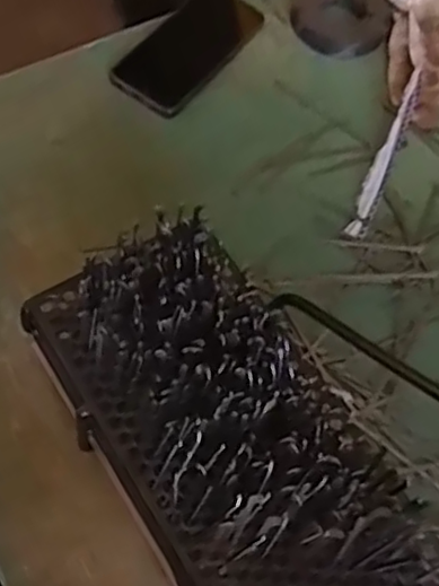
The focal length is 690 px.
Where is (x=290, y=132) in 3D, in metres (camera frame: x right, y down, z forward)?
(0.064, -0.146, 0.685)

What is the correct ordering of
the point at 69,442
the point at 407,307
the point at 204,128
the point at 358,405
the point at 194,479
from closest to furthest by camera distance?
the point at 194,479 < the point at 69,442 < the point at 358,405 < the point at 407,307 < the point at 204,128

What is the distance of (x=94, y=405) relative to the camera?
42.4 centimetres

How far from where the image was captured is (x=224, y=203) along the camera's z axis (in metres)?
0.630

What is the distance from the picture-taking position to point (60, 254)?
0.571 metres

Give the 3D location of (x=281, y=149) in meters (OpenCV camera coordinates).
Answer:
(0.055, -0.129, 0.676)

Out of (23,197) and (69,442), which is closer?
(69,442)

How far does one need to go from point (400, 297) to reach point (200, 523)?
0.967 feet

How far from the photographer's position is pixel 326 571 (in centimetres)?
40.3

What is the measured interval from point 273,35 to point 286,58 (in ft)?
0.103

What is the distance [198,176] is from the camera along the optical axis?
64.3 centimetres

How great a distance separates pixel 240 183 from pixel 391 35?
0.784ft

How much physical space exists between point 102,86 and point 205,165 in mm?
127

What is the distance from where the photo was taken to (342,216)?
2.121ft

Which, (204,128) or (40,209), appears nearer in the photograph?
(40,209)

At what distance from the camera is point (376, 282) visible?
24.08 inches

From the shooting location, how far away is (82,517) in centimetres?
45.9

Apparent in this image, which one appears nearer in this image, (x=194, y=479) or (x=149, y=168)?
(x=194, y=479)

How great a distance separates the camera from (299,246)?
2.015 ft

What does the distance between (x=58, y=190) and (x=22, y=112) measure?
0.092m

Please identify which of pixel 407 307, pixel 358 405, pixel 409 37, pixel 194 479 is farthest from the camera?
pixel 409 37

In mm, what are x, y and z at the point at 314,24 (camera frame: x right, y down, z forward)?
(90, -262, 750)

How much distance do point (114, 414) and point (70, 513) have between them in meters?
0.095
